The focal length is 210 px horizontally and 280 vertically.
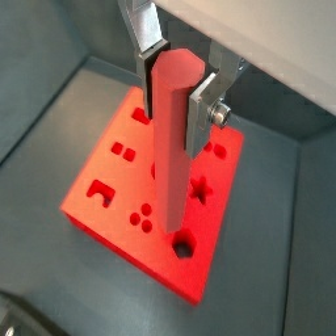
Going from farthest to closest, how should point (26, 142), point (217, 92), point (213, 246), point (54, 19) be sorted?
1. point (54, 19)
2. point (26, 142)
3. point (213, 246)
4. point (217, 92)

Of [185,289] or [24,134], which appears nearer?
[185,289]

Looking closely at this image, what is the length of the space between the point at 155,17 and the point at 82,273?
303 mm

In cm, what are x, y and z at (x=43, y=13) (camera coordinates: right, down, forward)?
(-27.9, -26.9, 47.1)

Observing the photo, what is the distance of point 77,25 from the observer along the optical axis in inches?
19.93

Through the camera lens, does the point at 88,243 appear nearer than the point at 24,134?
Yes

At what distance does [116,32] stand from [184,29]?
0.558ft

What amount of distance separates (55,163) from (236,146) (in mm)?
347

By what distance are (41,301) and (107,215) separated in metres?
0.138

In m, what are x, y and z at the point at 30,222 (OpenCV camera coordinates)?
(-0.233, 0.072, 0.354)

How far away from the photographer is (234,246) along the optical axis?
1.114 ft

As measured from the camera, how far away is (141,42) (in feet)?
0.400

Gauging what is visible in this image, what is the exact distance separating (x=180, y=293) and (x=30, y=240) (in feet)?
0.841

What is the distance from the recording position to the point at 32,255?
33.2cm

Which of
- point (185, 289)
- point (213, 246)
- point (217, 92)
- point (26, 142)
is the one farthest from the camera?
point (26, 142)

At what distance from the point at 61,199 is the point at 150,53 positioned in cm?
32.0

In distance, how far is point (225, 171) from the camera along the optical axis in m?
0.340

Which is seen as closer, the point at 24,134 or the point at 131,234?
the point at 131,234

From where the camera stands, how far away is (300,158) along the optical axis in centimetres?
40.7

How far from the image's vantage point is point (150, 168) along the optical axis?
343 millimetres

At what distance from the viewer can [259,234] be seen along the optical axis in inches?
13.69

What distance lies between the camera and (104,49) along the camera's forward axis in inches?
20.15

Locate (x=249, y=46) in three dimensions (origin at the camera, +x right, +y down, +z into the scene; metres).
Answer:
(0.030, -0.032, 0.072)
